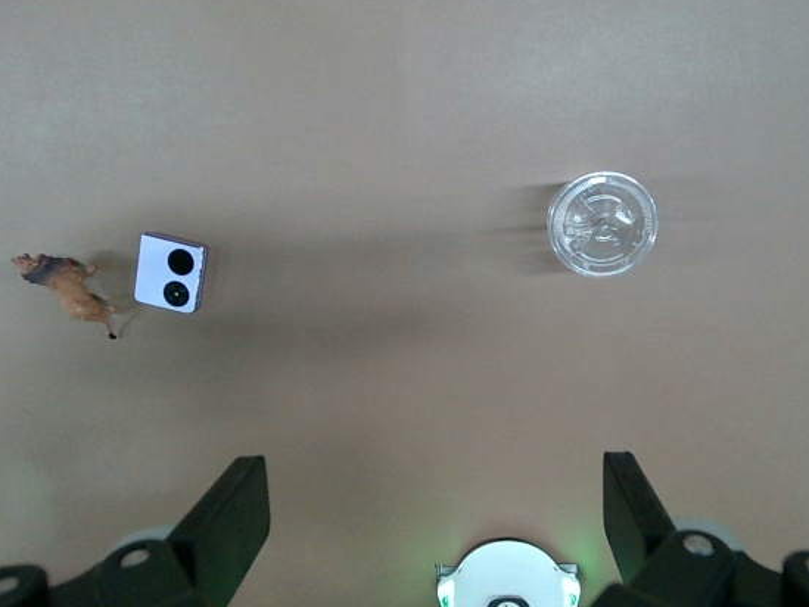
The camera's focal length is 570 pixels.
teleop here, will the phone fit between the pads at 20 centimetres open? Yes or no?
Yes.

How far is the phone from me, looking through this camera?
66.5 centimetres.

